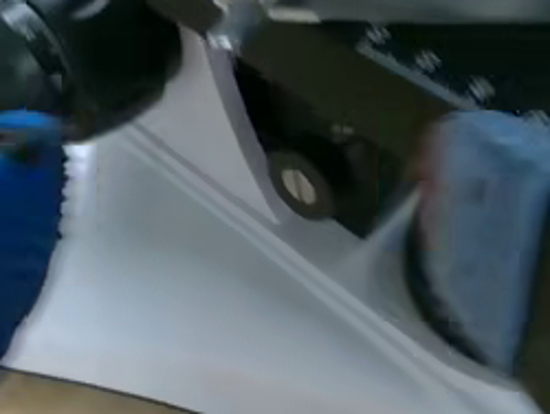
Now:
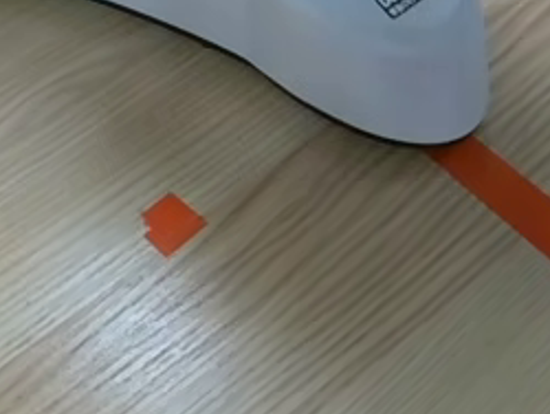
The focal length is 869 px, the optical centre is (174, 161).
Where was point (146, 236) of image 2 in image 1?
out of view
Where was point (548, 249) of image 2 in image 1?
out of view
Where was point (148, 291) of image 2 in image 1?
out of view
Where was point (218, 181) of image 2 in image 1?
out of view
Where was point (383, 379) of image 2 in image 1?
out of view
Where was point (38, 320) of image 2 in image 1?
out of view
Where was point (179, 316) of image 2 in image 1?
out of view
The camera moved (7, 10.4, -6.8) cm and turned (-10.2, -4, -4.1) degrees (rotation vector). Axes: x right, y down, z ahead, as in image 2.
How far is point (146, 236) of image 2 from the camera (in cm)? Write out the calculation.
Same point in image 1: out of view, so can't triangulate
Depth by eye ≈ 31.2 cm
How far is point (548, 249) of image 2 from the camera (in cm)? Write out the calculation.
Same point in image 1: out of view, so can't triangulate
Depth by eye ≈ 30.0 cm
